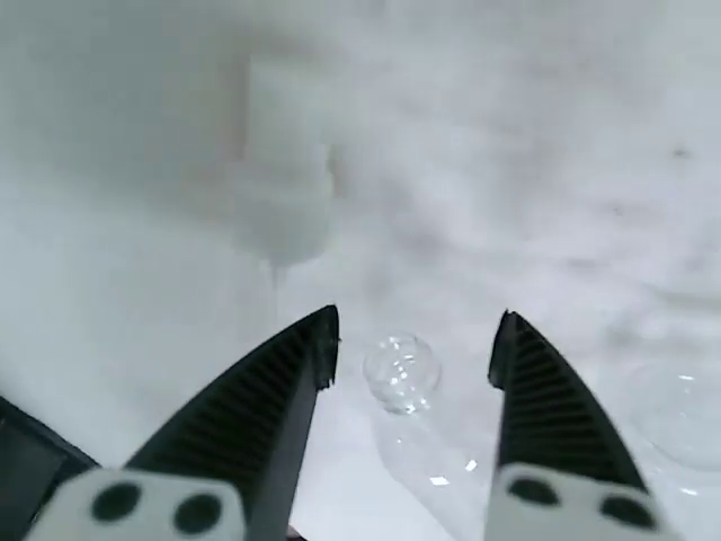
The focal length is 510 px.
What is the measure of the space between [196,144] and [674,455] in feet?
0.632

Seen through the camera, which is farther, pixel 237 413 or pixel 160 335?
pixel 160 335

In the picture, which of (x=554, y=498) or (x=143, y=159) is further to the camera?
(x=143, y=159)

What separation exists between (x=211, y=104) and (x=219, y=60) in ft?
0.035

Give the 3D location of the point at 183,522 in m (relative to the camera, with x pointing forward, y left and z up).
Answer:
(0.071, 0.026, -0.035)

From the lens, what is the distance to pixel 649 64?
0.103 meters

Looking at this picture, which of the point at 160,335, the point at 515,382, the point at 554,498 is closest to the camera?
the point at 554,498

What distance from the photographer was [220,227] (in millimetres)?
141

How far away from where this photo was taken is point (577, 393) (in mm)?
102

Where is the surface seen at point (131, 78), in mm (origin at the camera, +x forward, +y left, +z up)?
(119, 55, 45)

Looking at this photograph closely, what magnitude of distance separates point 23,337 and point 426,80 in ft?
0.528

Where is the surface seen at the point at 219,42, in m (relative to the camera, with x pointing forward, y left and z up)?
(0.111, 0.033, 0.050)

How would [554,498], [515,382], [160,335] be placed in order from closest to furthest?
[554,498] < [515,382] < [160,335]

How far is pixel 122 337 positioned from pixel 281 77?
4.32 inches

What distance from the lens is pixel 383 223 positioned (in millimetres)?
134

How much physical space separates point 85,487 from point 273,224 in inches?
3.16

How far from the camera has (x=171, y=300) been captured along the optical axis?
0.528ft

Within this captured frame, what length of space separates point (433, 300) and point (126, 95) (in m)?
0.096

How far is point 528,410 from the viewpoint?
0.098 meters

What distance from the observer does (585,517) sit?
0.073 metres

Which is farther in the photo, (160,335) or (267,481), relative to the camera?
(160,335)

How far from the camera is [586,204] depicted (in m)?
0.124

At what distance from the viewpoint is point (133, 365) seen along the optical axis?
0.183 metres
